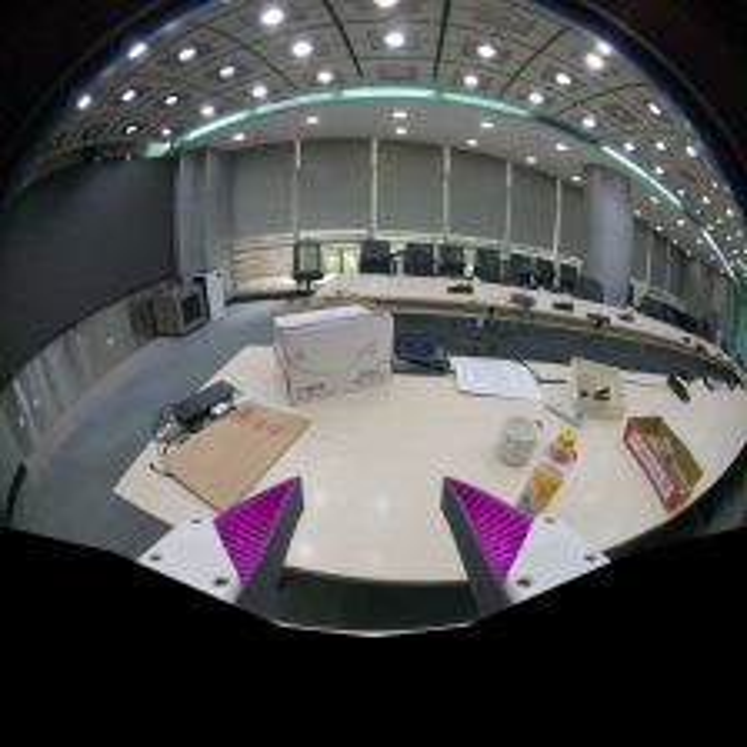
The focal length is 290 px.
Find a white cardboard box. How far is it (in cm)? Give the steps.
Position in the image: (331, 348)
Opposite edges: (279, 361), (392, 344)
Size in pixels = √((392 - 279)² + (361 - 344)²) = 114 px
Actual size ≈ 32.0 cm
Depth = focal length · actual size / size in pixels = 290 · 32.0 / 114 = 81.4 cm
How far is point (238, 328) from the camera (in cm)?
358.7
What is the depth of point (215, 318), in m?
3.928
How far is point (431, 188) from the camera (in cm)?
456.4
